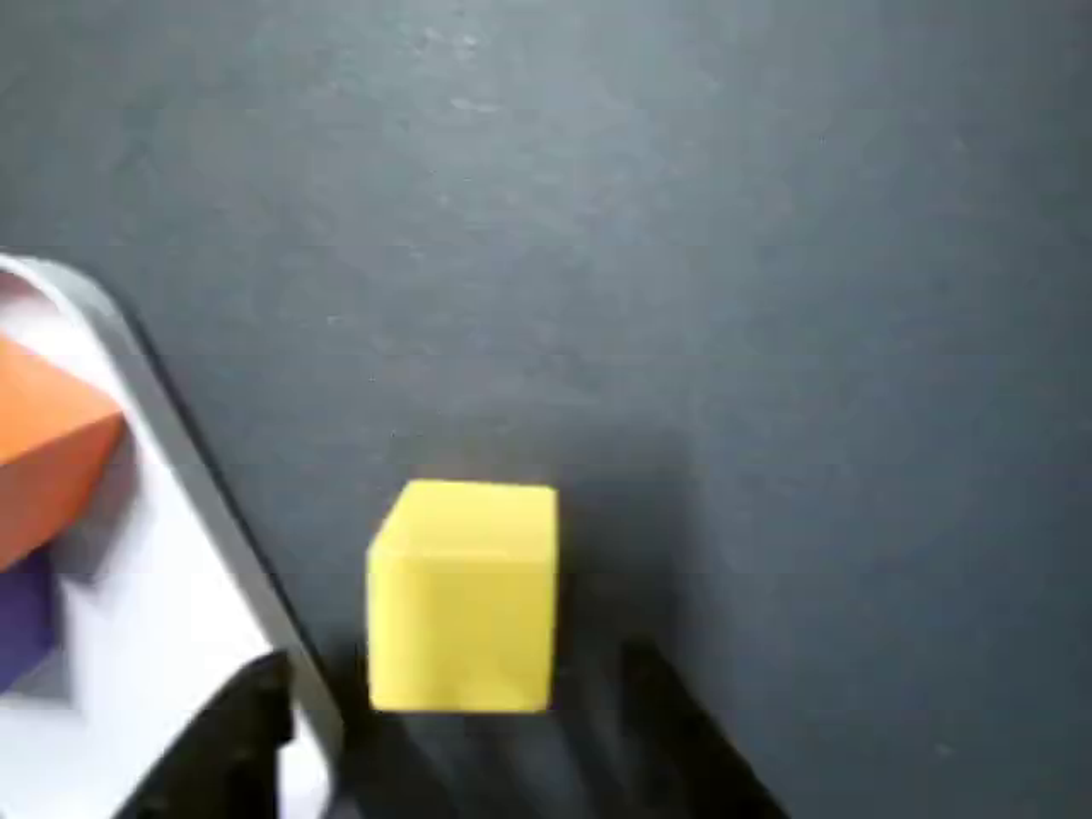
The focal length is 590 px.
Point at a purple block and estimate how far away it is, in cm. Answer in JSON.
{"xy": [28, 630], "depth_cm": 9.4}
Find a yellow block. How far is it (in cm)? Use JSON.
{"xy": [464, 553], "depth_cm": 6.9}
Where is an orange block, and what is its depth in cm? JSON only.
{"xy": [58, 425], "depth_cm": 7.8}
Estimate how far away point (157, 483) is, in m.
0.09
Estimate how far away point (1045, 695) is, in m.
0.10
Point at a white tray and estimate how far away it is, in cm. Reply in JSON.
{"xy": [168, 601], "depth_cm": 9.8}
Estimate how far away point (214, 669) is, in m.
0.10
